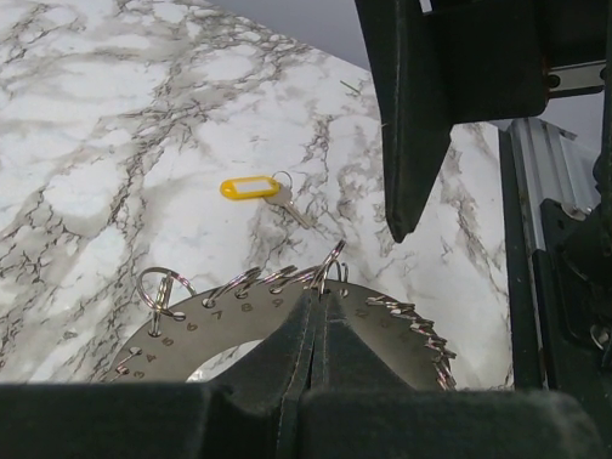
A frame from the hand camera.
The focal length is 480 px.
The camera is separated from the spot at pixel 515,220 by 480 millimeters.
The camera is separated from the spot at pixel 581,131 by 657 millimeters.
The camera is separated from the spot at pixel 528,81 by 180 millimeters.
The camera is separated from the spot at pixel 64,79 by 430 millimeters.
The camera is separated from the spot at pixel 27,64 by 430 millimeters.
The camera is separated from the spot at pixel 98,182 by 354 millimeters.
